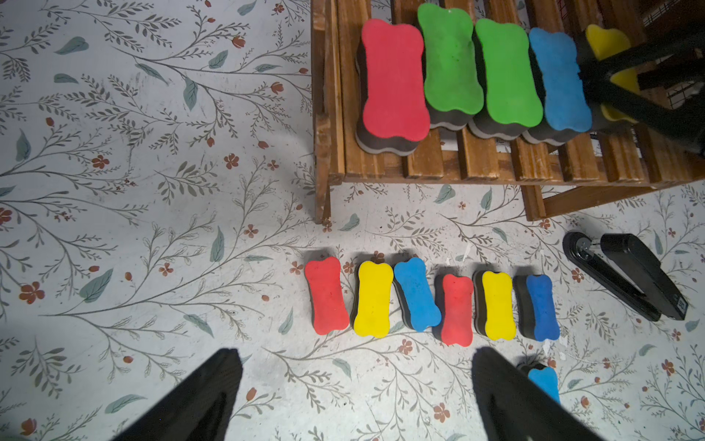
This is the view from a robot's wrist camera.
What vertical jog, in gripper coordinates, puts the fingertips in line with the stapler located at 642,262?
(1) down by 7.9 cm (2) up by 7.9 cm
(1) down by 7.9 cm

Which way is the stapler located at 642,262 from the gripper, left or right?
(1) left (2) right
(2) right

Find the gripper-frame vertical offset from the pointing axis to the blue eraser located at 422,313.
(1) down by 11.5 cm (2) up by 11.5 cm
(1) down by 11.5 cm

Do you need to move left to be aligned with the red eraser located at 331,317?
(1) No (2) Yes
(2) Yes

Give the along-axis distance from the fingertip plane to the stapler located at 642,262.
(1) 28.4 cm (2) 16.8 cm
(2) 16.8 cm

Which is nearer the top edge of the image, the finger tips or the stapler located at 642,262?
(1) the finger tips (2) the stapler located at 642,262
(2) the stapler located at 642,262

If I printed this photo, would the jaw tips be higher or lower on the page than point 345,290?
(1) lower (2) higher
(1) lower

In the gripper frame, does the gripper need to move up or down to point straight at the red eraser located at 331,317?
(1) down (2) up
(1) down

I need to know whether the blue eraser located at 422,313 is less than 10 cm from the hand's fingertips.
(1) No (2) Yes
(1) No

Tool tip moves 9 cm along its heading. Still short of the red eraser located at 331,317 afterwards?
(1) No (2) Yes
(2) Yes

